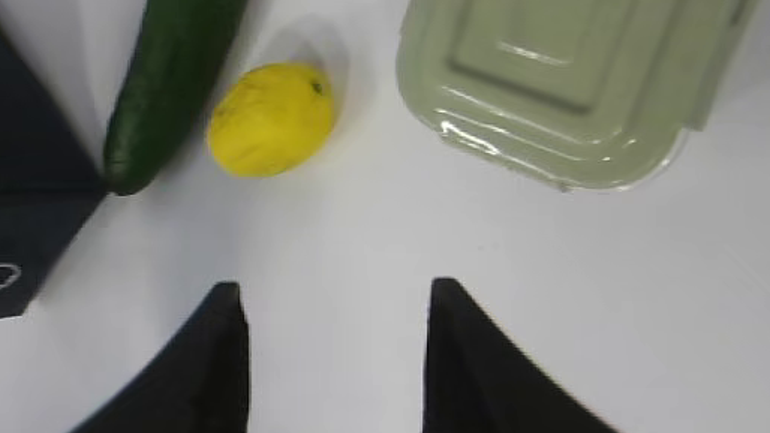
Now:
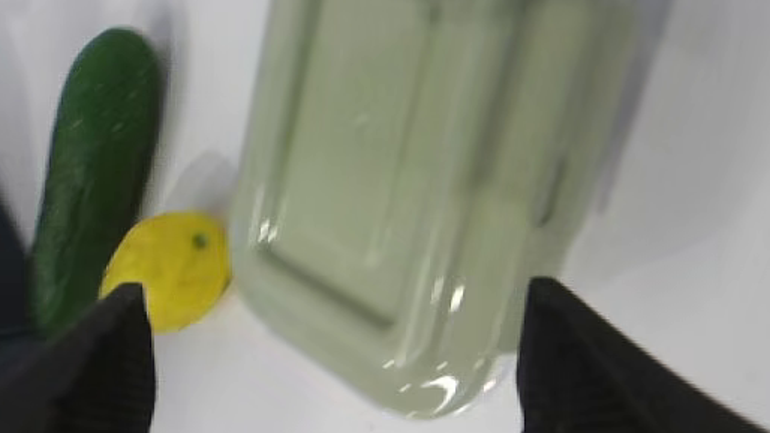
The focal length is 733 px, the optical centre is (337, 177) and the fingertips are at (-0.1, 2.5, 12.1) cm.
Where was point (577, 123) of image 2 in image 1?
out of view
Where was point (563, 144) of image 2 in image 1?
out of view
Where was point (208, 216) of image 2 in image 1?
[315, 70]
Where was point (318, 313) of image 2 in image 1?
[506, 111]
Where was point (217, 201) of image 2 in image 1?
[319, 59]
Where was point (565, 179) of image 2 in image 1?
out of view
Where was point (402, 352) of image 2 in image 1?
[599, 132]
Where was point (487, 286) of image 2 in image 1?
[683, 73]
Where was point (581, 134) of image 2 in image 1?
out of view
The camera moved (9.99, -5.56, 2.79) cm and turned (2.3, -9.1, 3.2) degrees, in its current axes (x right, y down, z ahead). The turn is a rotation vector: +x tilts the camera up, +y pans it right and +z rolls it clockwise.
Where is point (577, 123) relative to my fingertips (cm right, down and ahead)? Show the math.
Match in image 1: out of view, so can't triangulate
Estimated depth ≈ 16.9 cm
Right of the camera = (x - centre x) * depth / focal length = (577 - 337) * 16.9 / 733 = 5.5 cm
Down from the camera = (y - centre y) * depth / focal length = (123 - 177) * 16.9 / 733 = -1.2 cm
From the fingertips = (right, down, depth) - fingertips = (5.5, -1.2, 16.9) - (-0.1, 2.5, 12.1) = (5.6, -3.7, 4.8) cm
Between the fingers? no
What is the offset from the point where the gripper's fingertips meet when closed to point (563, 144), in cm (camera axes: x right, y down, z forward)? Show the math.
Match in image 1: out of view, so can't triangulate
Estimated depth ≈ 16.9 cm
Right of the camera = (x - centre x) * depth / focal length = (563 - 337) * 16.9 / 733 = 5.2 cm
Down from the camera = (y - centre y) * depth / focal length = (144 - 177) * 16.9 / 733 = -0.8 cm
From the fingertips = (right, down, depth) - fingertips = (5.2, -0.8, 16.9) - (-0.1, 2.5, 12.1) = (5.3, -3.3, 4.8) cm
Between the fingers? no
